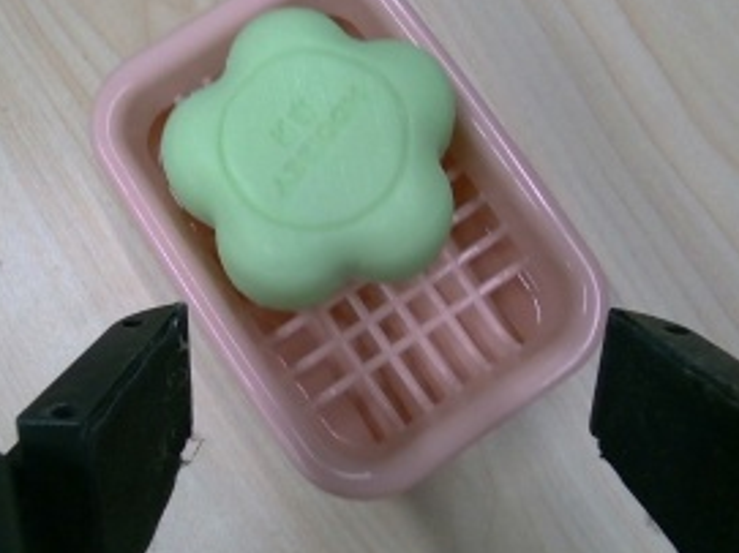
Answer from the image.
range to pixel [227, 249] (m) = 0.121
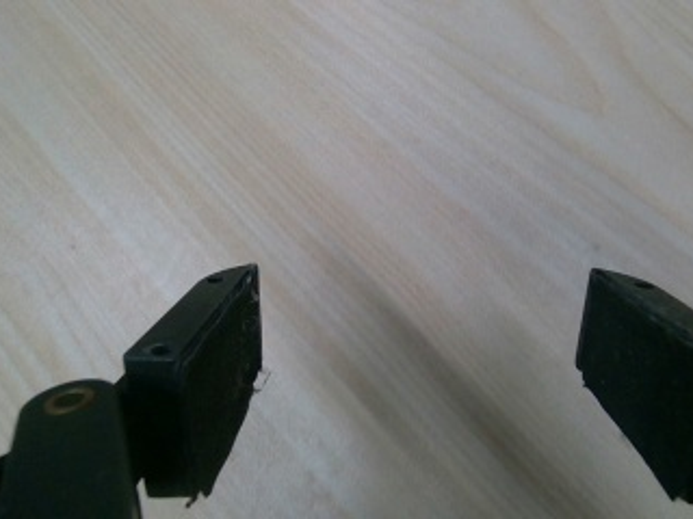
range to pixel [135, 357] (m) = 0.064
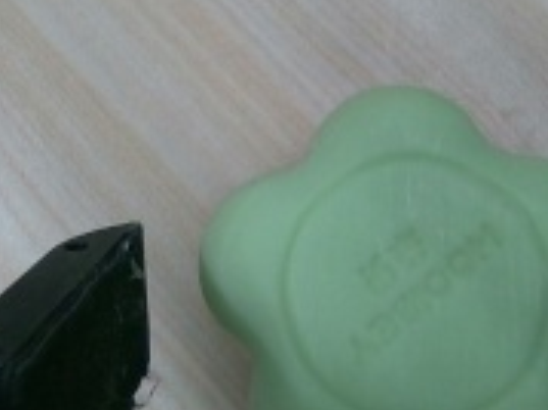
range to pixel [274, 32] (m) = 0.142
